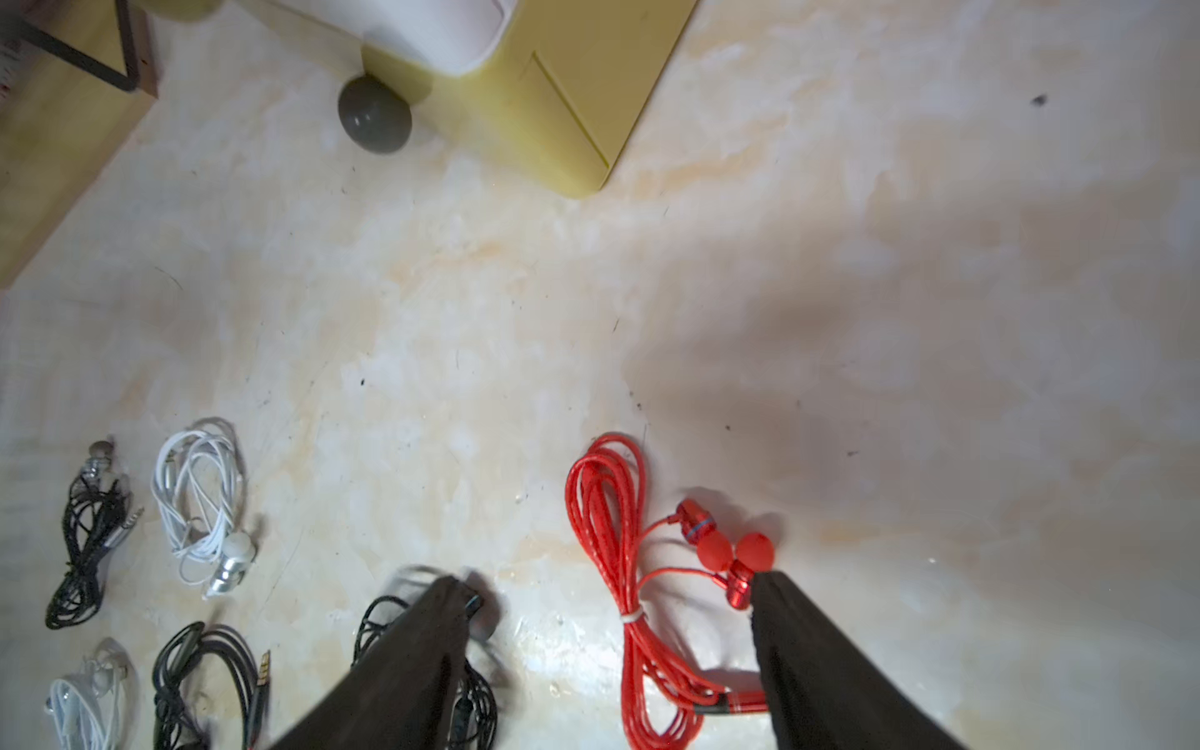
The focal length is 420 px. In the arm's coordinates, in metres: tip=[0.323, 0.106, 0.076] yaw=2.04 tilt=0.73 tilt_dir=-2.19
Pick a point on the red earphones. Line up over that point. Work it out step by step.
Red earphones: pixel (604, 519)
Going straight down, the gripper lands at: (675, 544)
Gap right in the image ≈ -0.025 m
Gap up in the image ≈ 0.007 m
Image right, in the arm's axes = (cos(yaw), sin(yaw)) = (cos(2.04), sin(2.04)) = (-0.452, 0.892)
Image up, in the arm's axes = (-sin(yaw), cos(yaw)) = (-0.892, -0.452)
Move = gap right × image right + gap up × image up = -0.025 × (-0.452, 0.892) + 0.007 × (-0.892, -0.452) = (0.005, -0.025) m
Target = tip + move = (0.323, 0.106) + (0.005, -0.025) = (0.328, 0.081) m
Length of the move = √(0.005² + (-0.025)²) = 0.025 m
Lined up to begin with (within 0.02 m)? 0.025 ≥ 0.02, so no
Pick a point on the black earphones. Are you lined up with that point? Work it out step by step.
Black earphones: pixel (482, 710)
Going straight down, the gripper lands at: (675, 544)
Gap right in the image ≈ -0.077 m
Gap up in the image ≈ -0.065 m
Image right, in the arm's axes = (cos(yaw), sin(yaw)) = (cos(2.04), sin(2.04)) = (-0.452, 0.892)
Image up, in the arm's axes = (-sin(yaw), cos(yaw)) = (-0.892, -0.452)
Move = gap right × image right + gap up × image up = -0.077 × (-0.452, 0.892) + (-0.065) × (-0.892, -0.452) = (0.093, -0.039) m
Target = tip + move = (0.323, 0.106) + (0.093, -0.039) = (0.416, 0.067) m
Length of the move = √(0.093² + (-0.039)²) = 0.101 m
Lined up (within 0.02 m)? 0.101 ≥ 0.02, so no
